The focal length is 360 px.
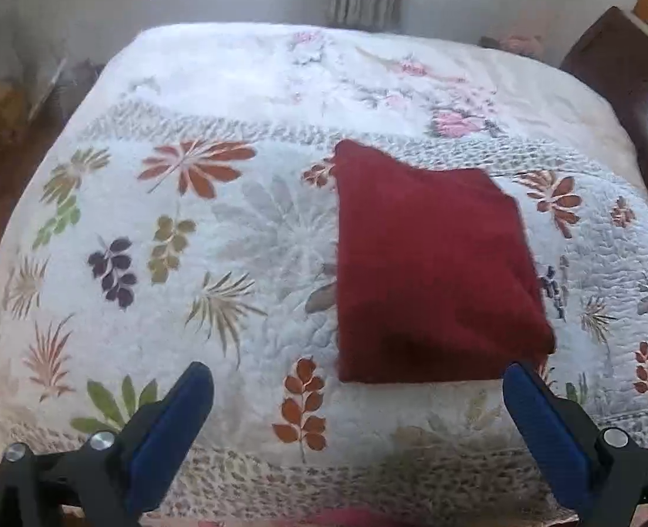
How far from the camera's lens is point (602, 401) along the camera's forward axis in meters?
0.436

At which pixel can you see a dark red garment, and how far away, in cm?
(435, 265), 40.5 cm

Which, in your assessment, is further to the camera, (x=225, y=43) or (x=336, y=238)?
(x=225, y=43)

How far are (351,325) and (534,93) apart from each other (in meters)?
1.114

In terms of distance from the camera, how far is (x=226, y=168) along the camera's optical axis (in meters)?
0.488

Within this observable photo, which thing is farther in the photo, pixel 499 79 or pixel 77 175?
pixel 499 79

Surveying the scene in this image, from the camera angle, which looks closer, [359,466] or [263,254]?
[359,466]

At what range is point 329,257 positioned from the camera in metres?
0.441

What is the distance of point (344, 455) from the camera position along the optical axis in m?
0.350

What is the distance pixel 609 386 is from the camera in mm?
443

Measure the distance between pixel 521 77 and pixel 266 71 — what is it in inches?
34.99

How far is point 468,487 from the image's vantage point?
0.350 m

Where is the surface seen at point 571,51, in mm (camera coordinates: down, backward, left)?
(-1028, -1201, -1162)

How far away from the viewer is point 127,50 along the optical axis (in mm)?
1111

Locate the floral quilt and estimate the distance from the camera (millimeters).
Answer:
(171, 224), 439 millimeters

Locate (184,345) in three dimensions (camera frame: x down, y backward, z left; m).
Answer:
(0.094, -0.390, 0.163)

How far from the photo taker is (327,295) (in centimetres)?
41.4

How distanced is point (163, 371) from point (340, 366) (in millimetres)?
207

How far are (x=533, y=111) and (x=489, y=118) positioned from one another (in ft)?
0.637
